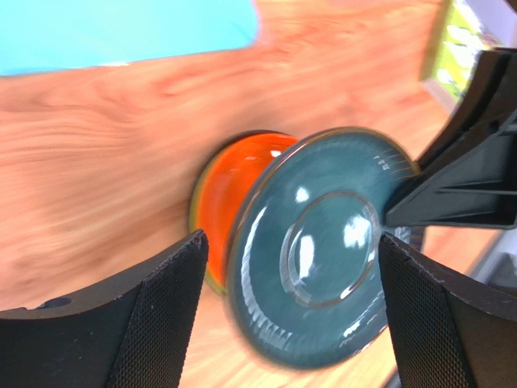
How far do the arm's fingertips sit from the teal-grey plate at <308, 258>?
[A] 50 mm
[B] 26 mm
[A] 50 mm
